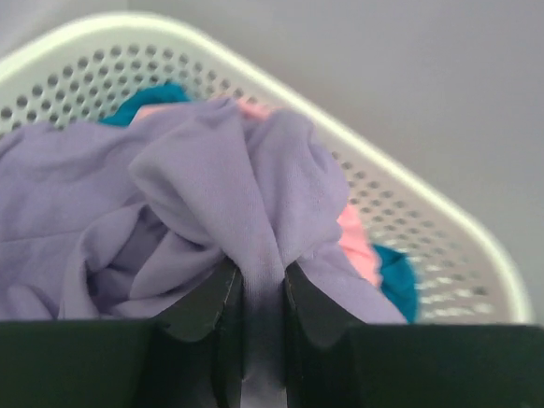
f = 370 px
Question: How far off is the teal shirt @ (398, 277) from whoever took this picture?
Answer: 282 mm

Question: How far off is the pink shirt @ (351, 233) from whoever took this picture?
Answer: 258 mm

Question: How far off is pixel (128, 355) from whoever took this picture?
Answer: 31 mm

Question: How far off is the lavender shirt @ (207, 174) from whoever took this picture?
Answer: 135 mm

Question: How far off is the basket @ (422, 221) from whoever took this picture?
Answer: 253 mm

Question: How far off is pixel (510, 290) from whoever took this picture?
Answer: 228 mm

